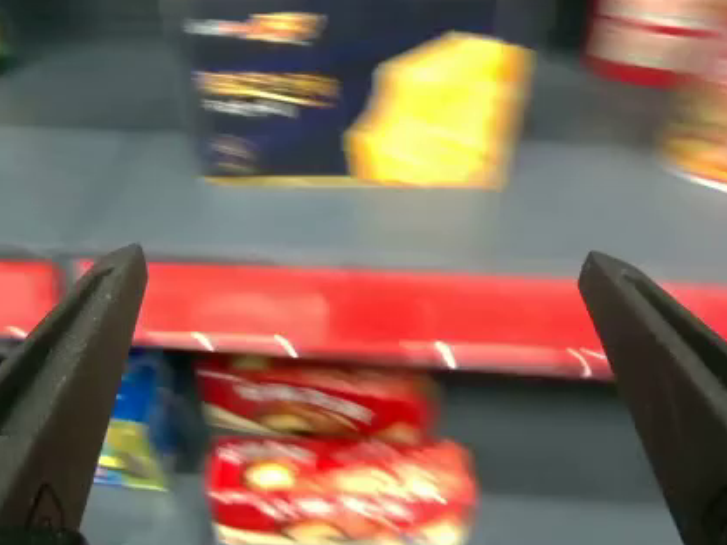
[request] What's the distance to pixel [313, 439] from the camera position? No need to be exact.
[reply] 53 cm
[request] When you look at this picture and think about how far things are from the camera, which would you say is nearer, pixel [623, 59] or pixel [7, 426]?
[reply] pixel [7, 426]
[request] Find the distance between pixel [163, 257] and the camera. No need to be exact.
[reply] 25 cm
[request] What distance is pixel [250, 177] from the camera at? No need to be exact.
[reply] 30 cm
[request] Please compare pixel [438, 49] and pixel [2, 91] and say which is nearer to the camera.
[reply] pixel [438, 49]
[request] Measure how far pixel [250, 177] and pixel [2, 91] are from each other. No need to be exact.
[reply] 23 cm
